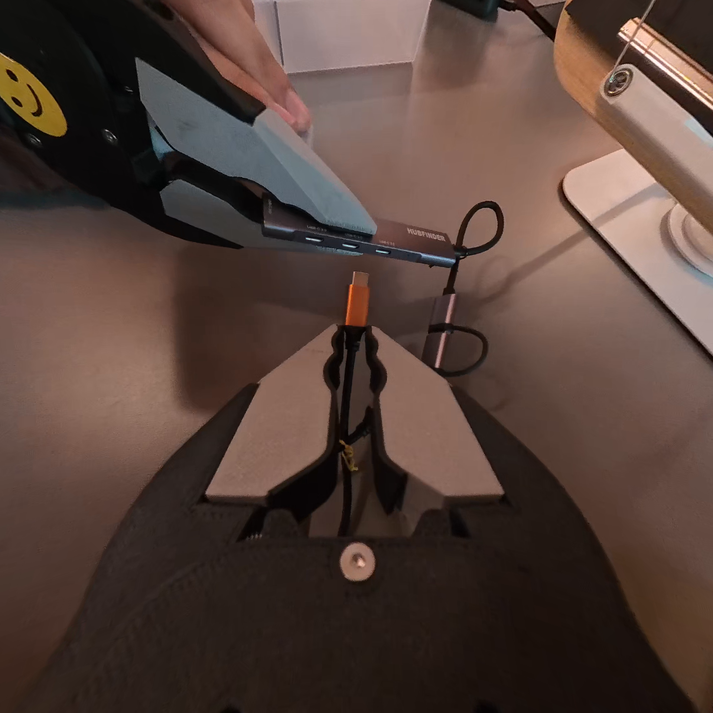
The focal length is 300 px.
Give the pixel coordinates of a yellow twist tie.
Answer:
(349, 455)

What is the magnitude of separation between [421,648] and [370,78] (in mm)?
400

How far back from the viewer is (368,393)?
0.190 meters

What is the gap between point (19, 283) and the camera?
7.78 inches

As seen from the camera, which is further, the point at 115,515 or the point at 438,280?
the point at 438,280

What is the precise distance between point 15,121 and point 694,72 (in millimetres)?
316

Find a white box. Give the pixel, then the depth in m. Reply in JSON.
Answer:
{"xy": [347, 35], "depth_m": 0.268}

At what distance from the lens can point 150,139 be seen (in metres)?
0.134

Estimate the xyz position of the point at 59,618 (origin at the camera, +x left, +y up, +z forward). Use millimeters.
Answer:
(142, -125, 143)

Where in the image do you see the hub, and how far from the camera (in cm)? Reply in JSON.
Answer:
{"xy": [358, 241], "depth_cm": 14.5}

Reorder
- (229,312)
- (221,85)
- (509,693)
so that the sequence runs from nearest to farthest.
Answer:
1. (509,693)
2. (221,85)
3. (229,312)

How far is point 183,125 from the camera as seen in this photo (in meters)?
0.115

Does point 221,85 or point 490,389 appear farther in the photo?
point 490,389

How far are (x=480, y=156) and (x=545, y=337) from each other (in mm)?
175

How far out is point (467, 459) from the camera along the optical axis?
72mm

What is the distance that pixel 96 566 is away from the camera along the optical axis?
0.150 metres

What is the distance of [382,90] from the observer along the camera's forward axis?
0.943 ft

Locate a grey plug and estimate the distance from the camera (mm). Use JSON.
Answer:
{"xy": [442, 328], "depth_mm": 166}

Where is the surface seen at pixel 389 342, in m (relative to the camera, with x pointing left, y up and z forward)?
(-0.013, 0.005, 0.118)

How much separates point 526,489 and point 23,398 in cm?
25.5

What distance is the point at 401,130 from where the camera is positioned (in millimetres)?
271
